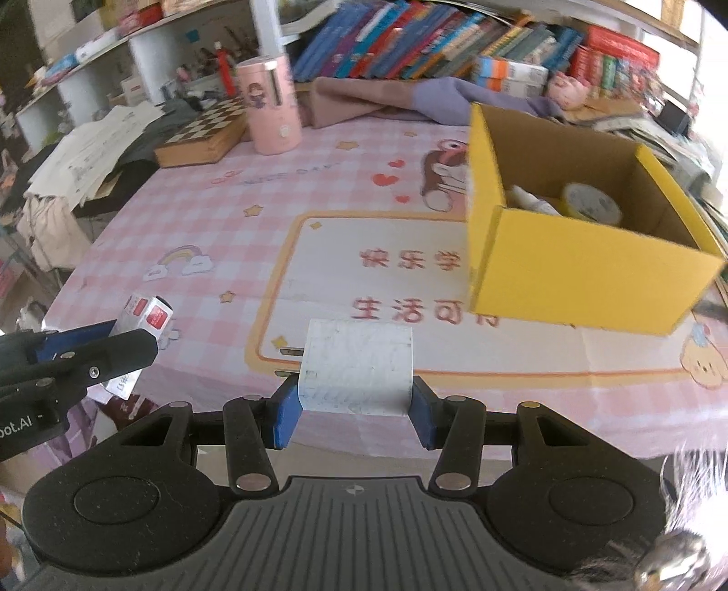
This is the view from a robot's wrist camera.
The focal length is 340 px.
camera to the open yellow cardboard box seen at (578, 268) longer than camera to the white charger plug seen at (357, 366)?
yes
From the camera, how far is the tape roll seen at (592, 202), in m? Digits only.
0.345
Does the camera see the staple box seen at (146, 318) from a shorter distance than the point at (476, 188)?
yes
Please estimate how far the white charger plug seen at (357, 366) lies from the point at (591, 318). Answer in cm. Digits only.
25.0
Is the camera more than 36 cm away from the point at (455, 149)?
yes
